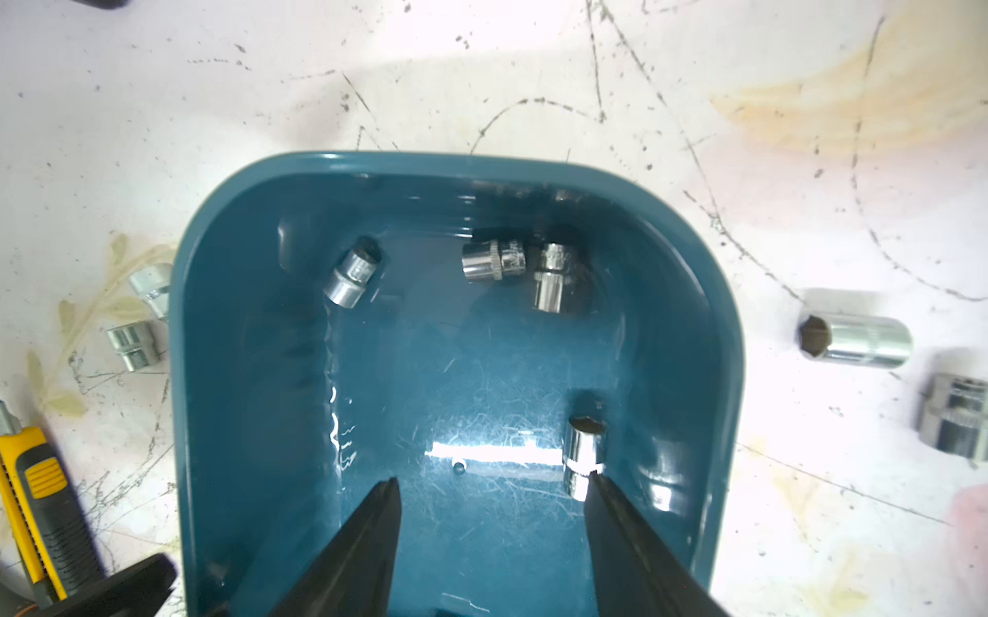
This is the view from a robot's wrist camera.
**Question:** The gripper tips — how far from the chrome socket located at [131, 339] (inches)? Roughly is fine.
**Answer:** 8 in.

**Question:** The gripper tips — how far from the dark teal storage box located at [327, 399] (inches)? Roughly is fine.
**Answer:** 4 in.

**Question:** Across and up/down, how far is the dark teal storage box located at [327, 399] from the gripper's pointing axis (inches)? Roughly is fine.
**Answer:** Left: 3 in, down: 1 in.

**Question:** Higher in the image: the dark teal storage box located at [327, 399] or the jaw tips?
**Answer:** The dark teal storage box located at [327, 399].

